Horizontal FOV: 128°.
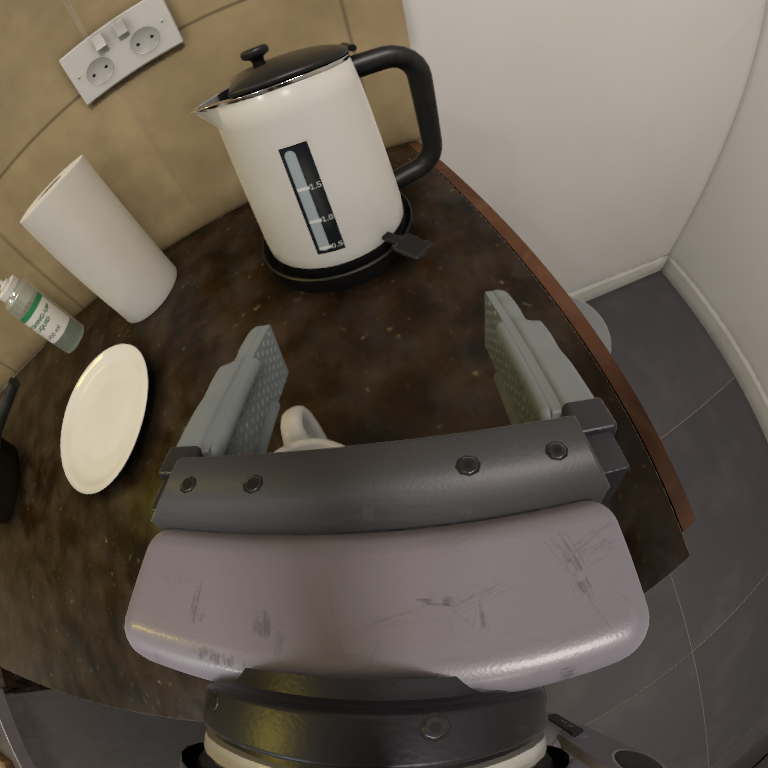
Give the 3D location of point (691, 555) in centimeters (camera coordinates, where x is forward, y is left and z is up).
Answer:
(72.7, -104.8, -58.5)

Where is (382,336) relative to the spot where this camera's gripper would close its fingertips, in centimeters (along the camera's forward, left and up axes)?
(16.2, -0.1, 2.1)

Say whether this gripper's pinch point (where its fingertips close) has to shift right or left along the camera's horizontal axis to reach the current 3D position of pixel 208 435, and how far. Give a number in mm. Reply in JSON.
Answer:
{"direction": "left", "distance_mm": 52}

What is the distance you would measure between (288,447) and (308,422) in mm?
53

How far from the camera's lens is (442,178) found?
1.324ft

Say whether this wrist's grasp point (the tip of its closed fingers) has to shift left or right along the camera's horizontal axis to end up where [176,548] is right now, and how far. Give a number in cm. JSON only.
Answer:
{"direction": "left", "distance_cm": 3.9}

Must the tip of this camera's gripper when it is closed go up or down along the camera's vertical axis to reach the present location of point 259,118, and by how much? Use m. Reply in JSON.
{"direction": "up", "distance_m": 0.170}

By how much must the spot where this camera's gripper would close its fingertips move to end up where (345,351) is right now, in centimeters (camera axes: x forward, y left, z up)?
(16.2, 3.3, 0.7)

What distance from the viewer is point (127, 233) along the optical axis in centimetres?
31.4

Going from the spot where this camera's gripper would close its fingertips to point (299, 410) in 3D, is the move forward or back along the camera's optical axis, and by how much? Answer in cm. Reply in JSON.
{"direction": "forward", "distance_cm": 5.8}

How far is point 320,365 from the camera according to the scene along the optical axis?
31.2 cm

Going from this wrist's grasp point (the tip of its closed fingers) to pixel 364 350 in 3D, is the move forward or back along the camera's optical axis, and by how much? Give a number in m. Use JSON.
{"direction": "forward", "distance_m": 0.159}

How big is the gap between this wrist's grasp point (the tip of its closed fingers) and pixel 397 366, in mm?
148

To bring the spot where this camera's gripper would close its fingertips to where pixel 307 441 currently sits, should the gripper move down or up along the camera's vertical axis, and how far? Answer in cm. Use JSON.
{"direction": "down", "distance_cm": 5.4}

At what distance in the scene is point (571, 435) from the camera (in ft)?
0.201

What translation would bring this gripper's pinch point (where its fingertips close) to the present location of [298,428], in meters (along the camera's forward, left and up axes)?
(0.045, 0.048, -0.049)

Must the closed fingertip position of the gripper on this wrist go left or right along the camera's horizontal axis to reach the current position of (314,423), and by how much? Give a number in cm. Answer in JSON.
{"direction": "left", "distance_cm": 4.7}

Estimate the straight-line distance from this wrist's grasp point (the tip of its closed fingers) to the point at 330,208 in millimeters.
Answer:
173
